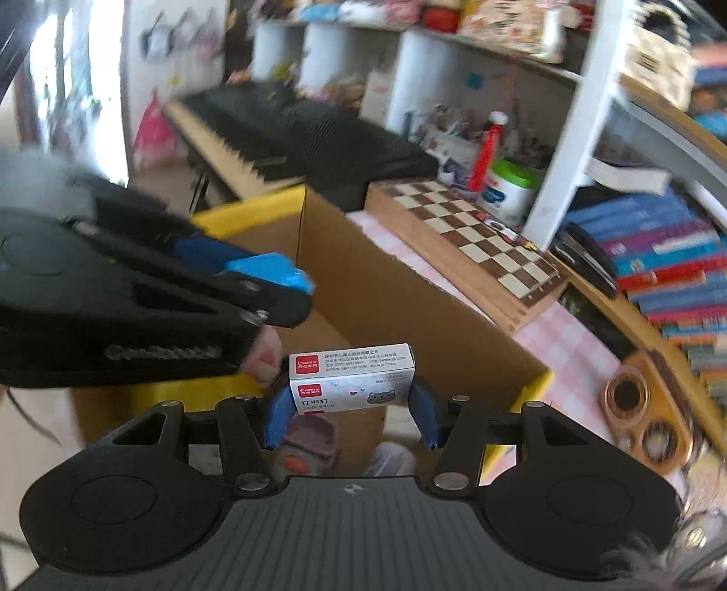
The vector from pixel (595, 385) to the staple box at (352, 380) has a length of 356 mm.
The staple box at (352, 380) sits 128 mm from the camera.
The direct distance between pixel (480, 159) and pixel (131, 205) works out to 503 mm.
